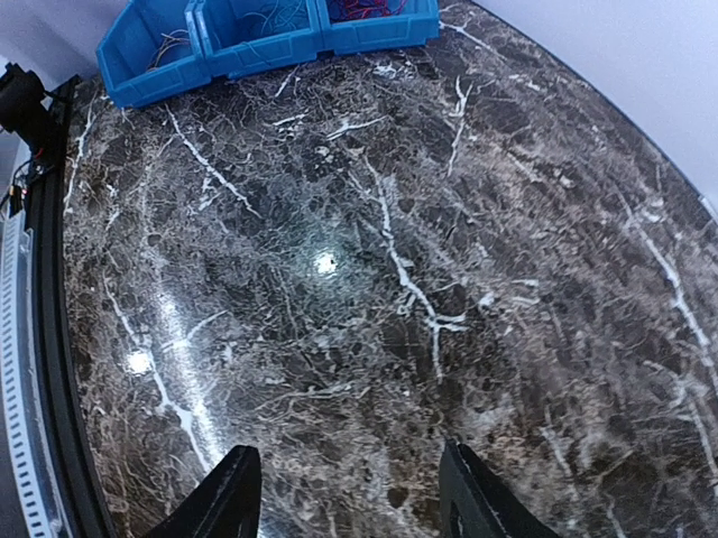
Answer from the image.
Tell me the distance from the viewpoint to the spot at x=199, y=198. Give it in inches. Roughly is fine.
Its depth is about 15 in.
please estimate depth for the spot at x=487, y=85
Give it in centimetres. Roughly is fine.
42 cm.
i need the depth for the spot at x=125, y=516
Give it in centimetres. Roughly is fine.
I'd say 24 cm.
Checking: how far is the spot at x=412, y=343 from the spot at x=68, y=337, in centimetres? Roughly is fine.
approx 34 cm
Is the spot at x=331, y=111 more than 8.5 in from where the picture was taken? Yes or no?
Yes.
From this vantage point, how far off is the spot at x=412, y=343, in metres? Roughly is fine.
Maybe 0.29 m.
